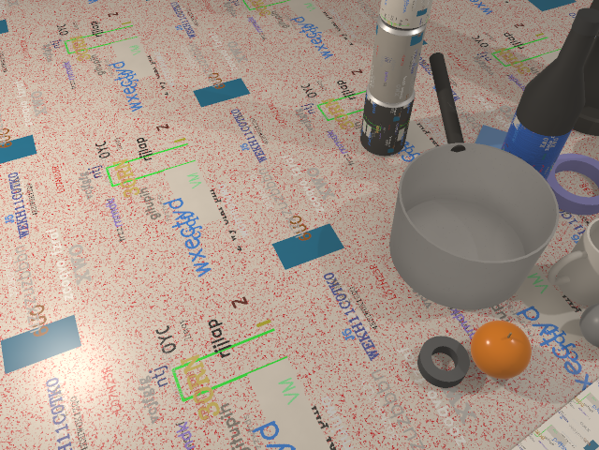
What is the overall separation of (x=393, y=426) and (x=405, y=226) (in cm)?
23.9

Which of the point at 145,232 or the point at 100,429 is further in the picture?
the point at 145,232

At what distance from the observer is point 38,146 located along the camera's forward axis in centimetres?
93.7

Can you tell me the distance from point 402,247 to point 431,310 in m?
0.09

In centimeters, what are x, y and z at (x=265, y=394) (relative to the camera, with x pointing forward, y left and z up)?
(68.1, 4.1, -20.3)

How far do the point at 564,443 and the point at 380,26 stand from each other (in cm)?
55.2

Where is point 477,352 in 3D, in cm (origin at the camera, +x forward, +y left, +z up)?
(66.9, -21.0, -15.0)

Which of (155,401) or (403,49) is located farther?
(403,49)

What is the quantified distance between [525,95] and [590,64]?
0.888 ft

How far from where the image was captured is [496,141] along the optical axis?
94.6 cm

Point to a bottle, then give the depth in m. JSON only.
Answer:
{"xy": [553, 99], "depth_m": 0.706}

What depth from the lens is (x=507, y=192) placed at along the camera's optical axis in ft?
2.66

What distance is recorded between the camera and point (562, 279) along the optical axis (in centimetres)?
74.8

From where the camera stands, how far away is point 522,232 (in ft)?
2.66

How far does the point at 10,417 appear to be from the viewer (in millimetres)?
662

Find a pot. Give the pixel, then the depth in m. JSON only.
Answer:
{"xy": [469, 217], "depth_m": 0.844}

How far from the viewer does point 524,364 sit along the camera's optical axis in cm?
65.7

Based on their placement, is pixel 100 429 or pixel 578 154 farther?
pixel 578 154

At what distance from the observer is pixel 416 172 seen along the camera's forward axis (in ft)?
2.58
